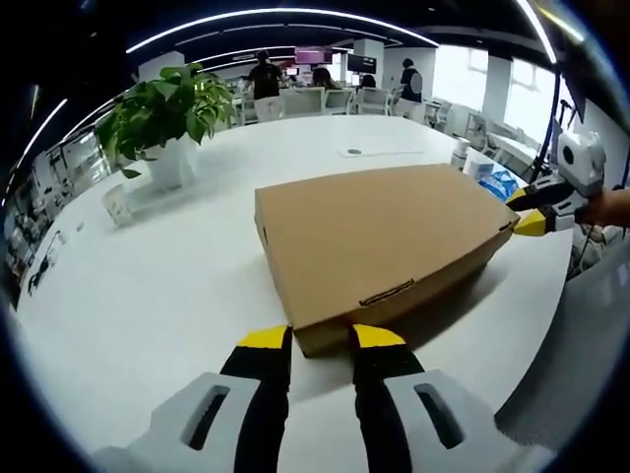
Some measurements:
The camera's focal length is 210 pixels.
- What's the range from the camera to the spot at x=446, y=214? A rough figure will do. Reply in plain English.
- The spot at x=446, y=214 appears at a camera distance of 17 cm.
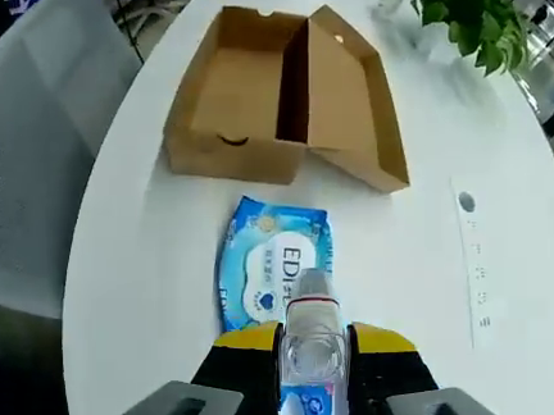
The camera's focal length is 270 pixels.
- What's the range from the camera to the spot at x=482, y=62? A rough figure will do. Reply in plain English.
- The spot at x=482, y=62 appears at a camera distance of 45 cm.
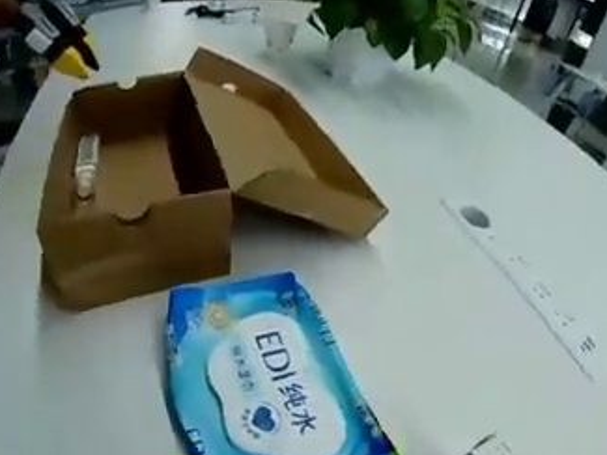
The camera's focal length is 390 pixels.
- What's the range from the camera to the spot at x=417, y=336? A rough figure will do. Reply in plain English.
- The spot at x=417, y=336 appears at a camera distance of 32 cm.
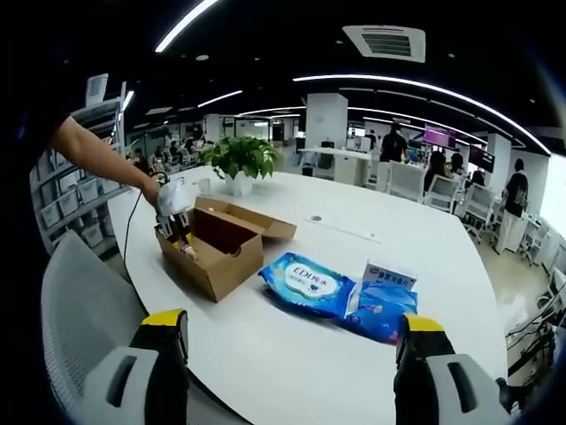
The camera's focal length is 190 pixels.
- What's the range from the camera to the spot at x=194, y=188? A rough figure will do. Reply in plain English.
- The spot at x=194, y=188 appears at a camera distance of 105 cm.
